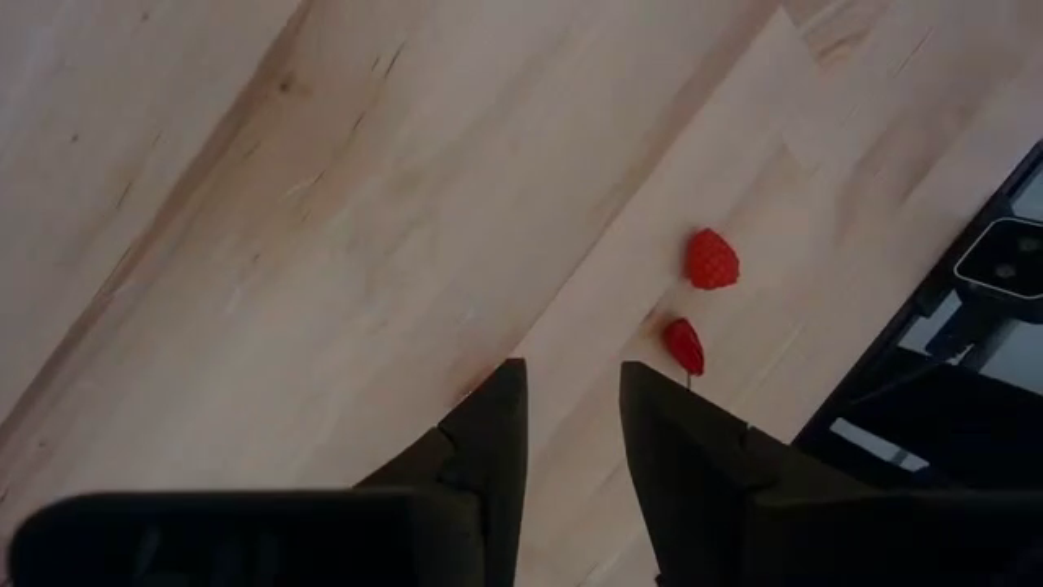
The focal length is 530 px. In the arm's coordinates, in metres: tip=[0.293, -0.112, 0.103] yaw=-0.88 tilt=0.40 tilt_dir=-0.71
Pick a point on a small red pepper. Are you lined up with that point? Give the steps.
Small red pepper: at (682, 343)
Spot straight below the gripper: (441, 273)
Error right in the image ≈ 0.112 m
Error up in the image ≈ -0.042 m
Image right, in the arm's axes = (cos(yaw), sin(yaw)) = (cos(-0.88), sin(-0.88)) = (0.637, -0.771)
Image up, in the arm's axes = (-sin(yaw), cos(yaw)) = (0.771, 0.637)
Move = error right × image right + error up × image up = 0.112 × (0.637, -0.771) + (-0.042) × (0.771, 0.637) = (0.039, -0.113) m
Target = tip + move = (0.293, -0.112) + (0.039, -0.113) = (0.332, -0.225) m
Length of the move = √(0.039² + (-0.113)²) = 0.120 m
Lined up (within 0.02 m)? 0.120 ≥ 0.02, so no
